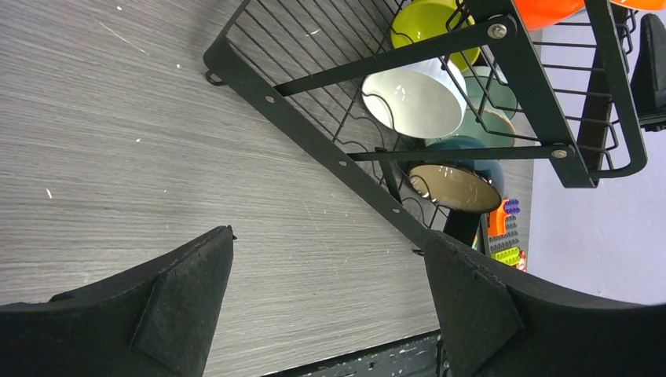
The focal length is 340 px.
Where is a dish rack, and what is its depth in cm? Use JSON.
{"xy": [294, 51], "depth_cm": 36.0}
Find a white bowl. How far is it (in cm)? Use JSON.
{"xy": [424, 102], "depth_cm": 39.5}
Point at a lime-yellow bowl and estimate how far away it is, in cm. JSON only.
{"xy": [419, 23], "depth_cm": 41.7}
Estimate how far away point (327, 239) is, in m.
0.401
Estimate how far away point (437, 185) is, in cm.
47.6
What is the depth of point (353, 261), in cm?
42.9
